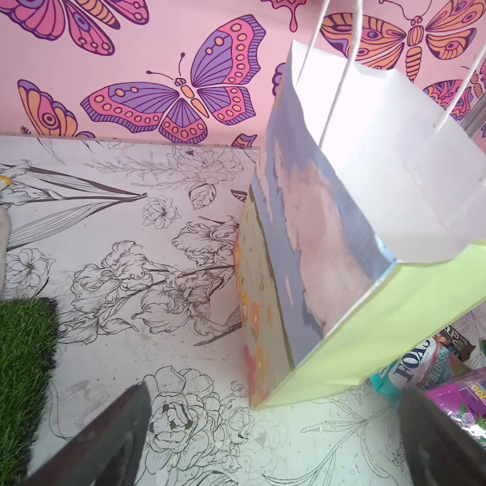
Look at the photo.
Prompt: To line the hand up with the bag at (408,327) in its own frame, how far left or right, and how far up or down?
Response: 85 mm right, then 37 mm down.

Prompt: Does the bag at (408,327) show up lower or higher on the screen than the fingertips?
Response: Higher.

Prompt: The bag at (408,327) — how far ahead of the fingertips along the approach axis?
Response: 74 mm.

